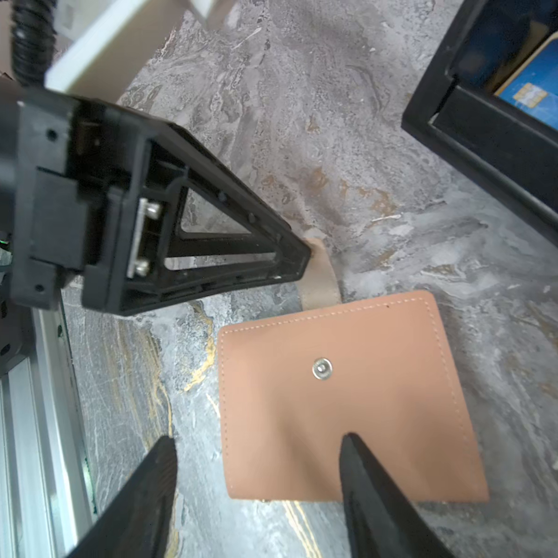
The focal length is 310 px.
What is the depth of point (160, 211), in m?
0.105
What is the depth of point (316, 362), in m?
0.143
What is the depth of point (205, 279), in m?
0.124
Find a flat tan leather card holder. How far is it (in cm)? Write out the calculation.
Position in the image: (352, 386)
Edge pixels: (217, 371), (456, 369)
Span in the image = sqrt((456 - 217)**2 + (371 - 369)**2) = 239 px
Physical span ~ 10.5 cm
Depth = focal length * physical span / span in the image = 310 * 10.5 / 239 = 13.6 cm
